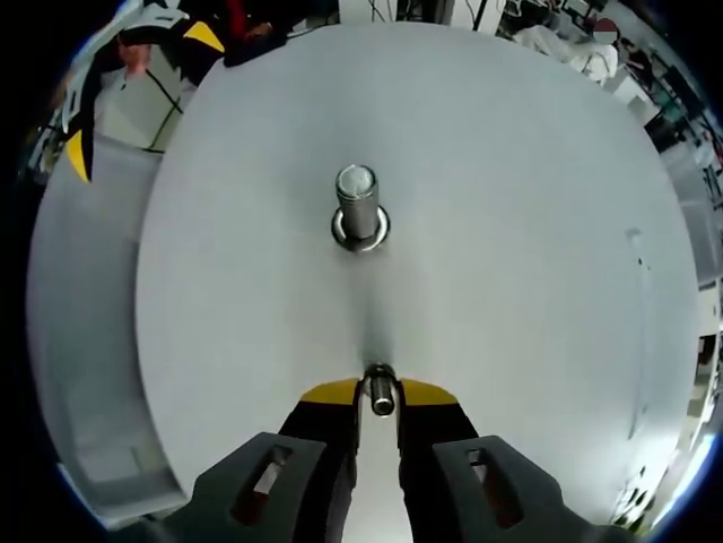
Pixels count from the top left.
Prompt: distance camera the point at (241, 290)
[cm] Round it.
Response: 15

Prompt: From the viewpoint of this shot, is the point at (455, 218) under 30 centimetres away? Reply YES or NO.
Response: YES

Prompt: Need the farther of the point at (246, 130) and the point at (517, 341) from the camera.
Response: point at (246, 130)

Prompt: distance the point at (293, 208) and the point at (246, 130)
[cm] Round it.
Response: 12

Prompt: Tell me how far into the scene the point at (480, 364) sits, measured from the camera. [cm] Round it.
Response: 14

Prompt: In this image, is the point at (293, 208) over 7 centimetres away from the camera? Reply YES or NO.
Response: YES

